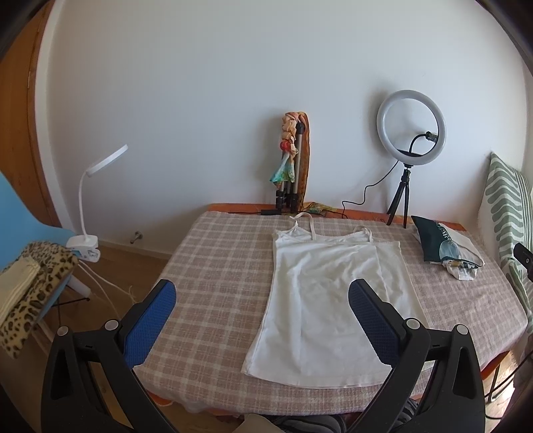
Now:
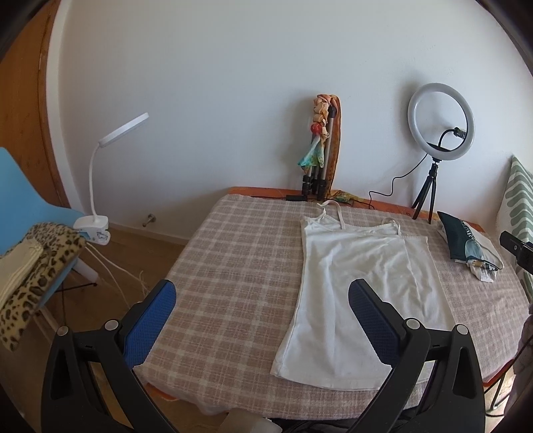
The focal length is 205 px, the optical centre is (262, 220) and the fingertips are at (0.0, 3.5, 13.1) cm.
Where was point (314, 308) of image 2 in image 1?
[282, 314]
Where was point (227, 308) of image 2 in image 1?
[204, 315]
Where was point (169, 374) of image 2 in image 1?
[155, 374]
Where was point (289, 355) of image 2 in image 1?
[258, 356]
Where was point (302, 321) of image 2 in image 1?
[270, 326]
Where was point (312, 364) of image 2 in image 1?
[279, 364]
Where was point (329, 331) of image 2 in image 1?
[295, 335]
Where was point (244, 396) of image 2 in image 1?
[219, 392]
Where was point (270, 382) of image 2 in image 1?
[242, 380]
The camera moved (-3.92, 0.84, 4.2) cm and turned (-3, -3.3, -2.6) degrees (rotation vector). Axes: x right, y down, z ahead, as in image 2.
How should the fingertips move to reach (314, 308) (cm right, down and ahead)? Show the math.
Same point in image 1: (282, 314)
Lens distortion: too large to triangulate
Depth by eye ≈ 31.6 cm
Right of the camera ≈ 8.8 cm
Down from the camera ≈ 14.9 cm
Offset = (right, down, depth) − fingertips = (8.8, 14.9, 31.6) − (0.0, 3.5, 13.1) = (8.8, 11.4, 18.5) cm
Between the fingers? no
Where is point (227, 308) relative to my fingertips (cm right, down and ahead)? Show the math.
Same point in image 1: (204, 315)
Lens distortion: too large to triangulate
Depth by eye ≈ 33.0 cm
Right of the camera ≈ -6.1 cm
Down from the camera ≈ 15.2 cm
Offset = (right, down, depth) − fingertips = (-6.1, 15.2, 33.0) − (0.0, 3.5, 13.1) = (-6.1, 11.7, 19.9) cm
Between the fingers? no
